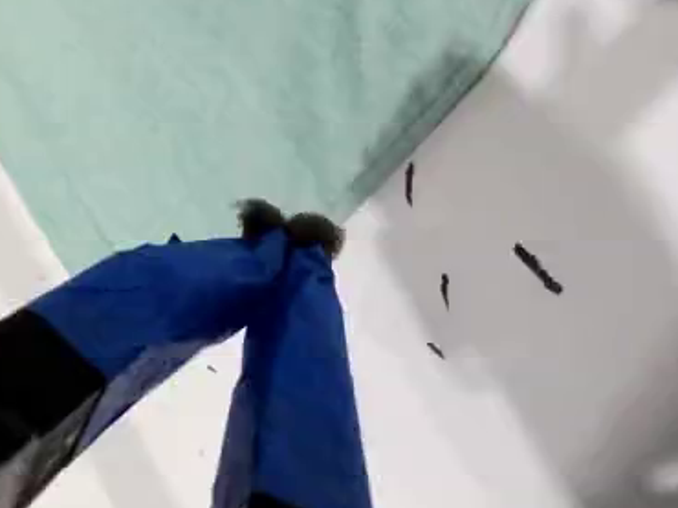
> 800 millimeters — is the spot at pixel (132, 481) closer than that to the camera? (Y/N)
Y.
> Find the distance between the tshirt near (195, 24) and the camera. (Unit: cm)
27.8 centimeters.
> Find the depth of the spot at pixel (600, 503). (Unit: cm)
23.8 centimeters.
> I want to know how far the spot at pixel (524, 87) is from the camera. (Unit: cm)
22.8 centimeters.
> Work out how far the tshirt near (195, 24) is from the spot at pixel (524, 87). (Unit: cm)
10.7 centimeters.
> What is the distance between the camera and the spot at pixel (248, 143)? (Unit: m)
0.275 meters.
